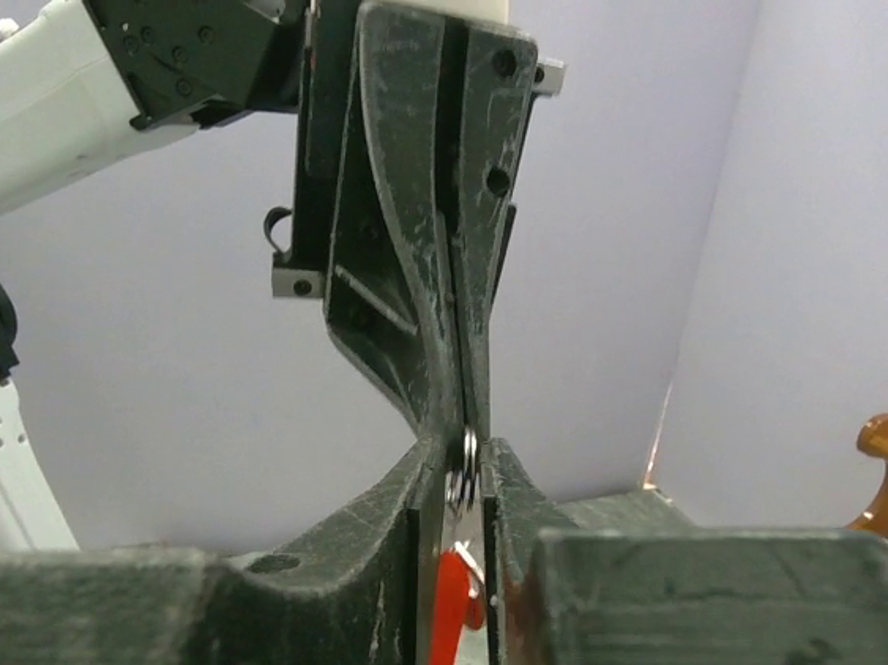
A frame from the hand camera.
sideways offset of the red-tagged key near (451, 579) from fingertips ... 0.5 centimetres left
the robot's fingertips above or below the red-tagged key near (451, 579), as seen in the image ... above
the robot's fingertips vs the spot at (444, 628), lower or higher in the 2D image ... higher
